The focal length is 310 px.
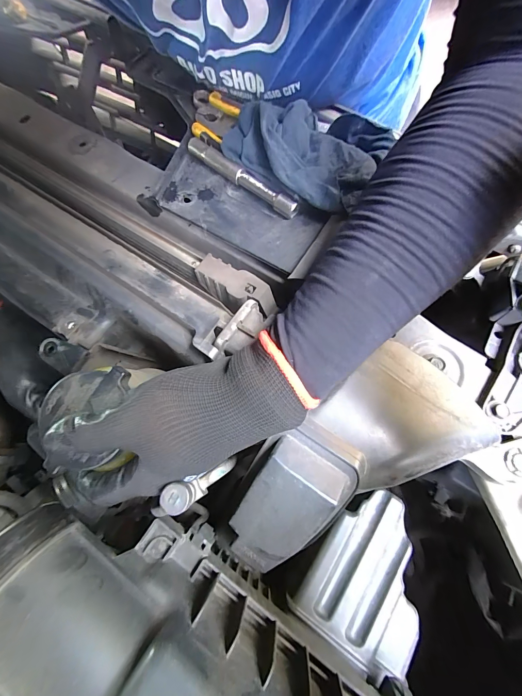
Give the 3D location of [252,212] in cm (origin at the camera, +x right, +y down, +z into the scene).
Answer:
(-0.8, -12.5, 28.8)

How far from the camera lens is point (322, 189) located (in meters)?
0.271

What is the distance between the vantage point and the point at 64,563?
0.621ft

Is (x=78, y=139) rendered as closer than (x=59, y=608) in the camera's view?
No

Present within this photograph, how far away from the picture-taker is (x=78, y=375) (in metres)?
0.215

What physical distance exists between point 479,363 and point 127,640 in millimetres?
298

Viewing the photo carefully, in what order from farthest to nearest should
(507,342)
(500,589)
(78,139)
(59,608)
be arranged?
(78,139) > (500,589) > (507,342) > (59,608)

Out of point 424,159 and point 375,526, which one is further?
point 375,526

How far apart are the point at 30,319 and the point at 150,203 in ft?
0.580

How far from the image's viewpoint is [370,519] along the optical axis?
0.283 m

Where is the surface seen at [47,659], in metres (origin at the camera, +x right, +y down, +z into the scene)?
(-0.109, 0.160, 0.160)

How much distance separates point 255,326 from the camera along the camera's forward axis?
23.1cm

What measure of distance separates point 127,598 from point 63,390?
137 mm

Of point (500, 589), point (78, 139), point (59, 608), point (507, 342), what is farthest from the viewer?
point (78, 139)

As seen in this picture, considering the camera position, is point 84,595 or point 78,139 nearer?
point 84,595

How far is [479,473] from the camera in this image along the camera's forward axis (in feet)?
0.714

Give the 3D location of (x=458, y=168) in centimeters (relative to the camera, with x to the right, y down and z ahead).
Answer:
(9.6, -8.7, 15.2)

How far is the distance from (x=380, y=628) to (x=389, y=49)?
0.526m

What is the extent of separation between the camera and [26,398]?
11.00 inches

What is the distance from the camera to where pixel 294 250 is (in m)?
0.270

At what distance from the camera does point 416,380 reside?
0.220 m

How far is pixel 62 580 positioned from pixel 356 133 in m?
0.424

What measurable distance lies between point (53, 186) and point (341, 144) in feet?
0.897
